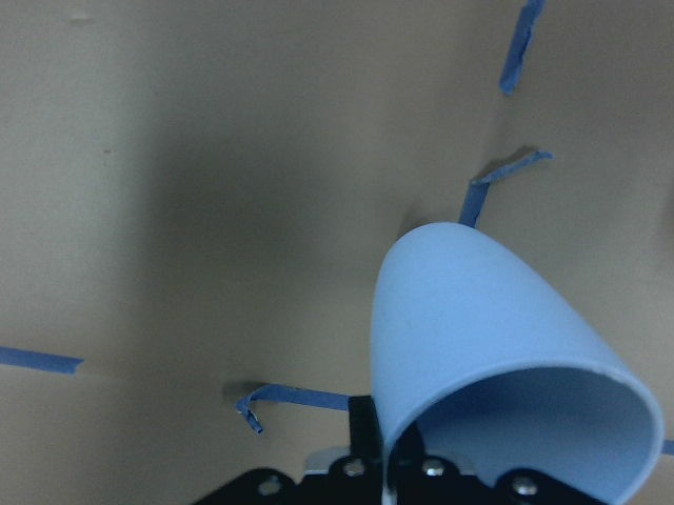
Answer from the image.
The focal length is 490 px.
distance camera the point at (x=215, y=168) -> It's roughly 23cm from the lens.
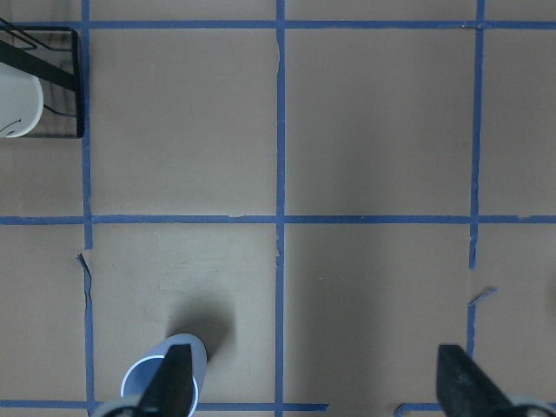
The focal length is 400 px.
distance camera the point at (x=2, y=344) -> It's roughly 51cm from the lens.
